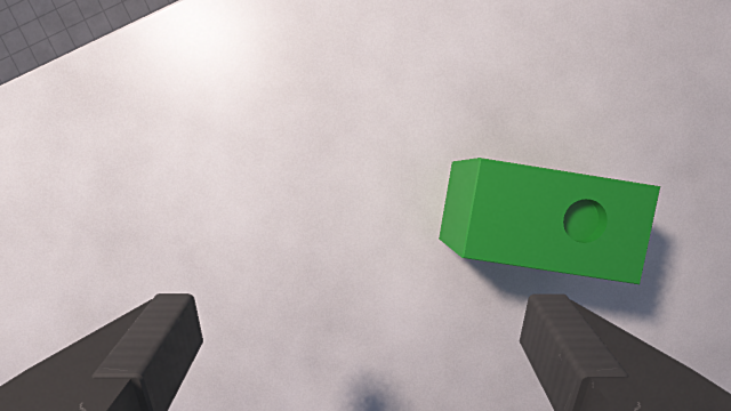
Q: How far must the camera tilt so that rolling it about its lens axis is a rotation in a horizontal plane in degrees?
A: 5 deg
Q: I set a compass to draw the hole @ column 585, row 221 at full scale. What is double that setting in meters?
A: 0.016 meters
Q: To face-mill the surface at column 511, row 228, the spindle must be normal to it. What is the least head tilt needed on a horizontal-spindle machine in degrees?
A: 90 deg
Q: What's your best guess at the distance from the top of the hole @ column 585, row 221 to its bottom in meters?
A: 0.005 meters
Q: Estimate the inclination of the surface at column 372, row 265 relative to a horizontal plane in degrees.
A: 0 deg
